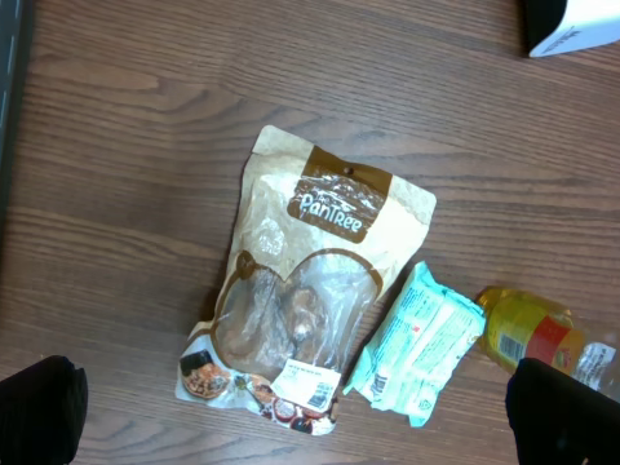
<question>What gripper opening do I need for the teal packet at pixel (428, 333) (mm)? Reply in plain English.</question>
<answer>The breadth of the teal packet at pixel (428, 333) is about 70 millimeters.</answer>
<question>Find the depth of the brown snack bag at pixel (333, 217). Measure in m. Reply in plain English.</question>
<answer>The z-distance from the camera to the brown snack bag at pixel (333, 217) is 0.337 meters.</answer>
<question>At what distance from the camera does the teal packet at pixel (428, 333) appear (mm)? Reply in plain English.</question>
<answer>The distance between the lens and the teal packet at pixel (428, 333) is 338 millimeters.</answer>
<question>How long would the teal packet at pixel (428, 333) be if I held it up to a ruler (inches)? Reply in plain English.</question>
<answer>Taking its longest dimension, the teal packet at pixel (428, 333) measures about 4.6 inches.</answer>
